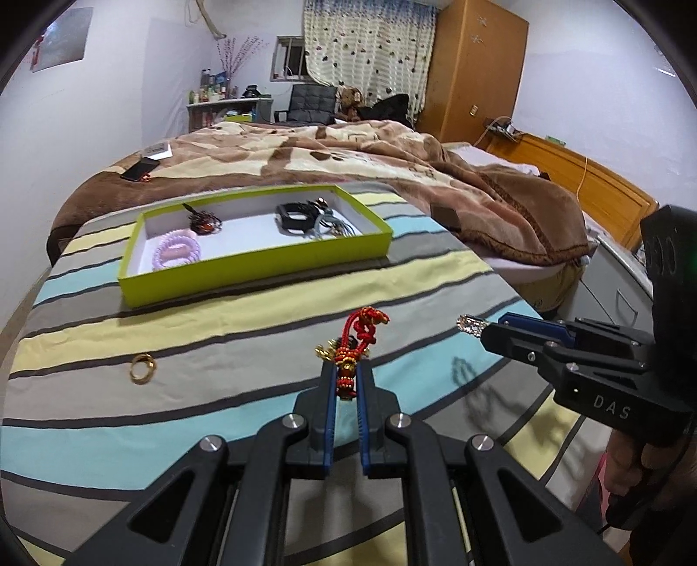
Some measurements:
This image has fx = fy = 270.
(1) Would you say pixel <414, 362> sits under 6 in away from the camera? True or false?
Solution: false
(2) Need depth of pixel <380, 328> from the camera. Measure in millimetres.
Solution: 215 mm
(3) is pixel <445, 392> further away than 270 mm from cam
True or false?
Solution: false
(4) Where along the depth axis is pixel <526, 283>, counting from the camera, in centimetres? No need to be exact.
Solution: 62 cm
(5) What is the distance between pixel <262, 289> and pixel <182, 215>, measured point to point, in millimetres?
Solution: 176 mm
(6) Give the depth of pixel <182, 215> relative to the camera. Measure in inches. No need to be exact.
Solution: 11 in
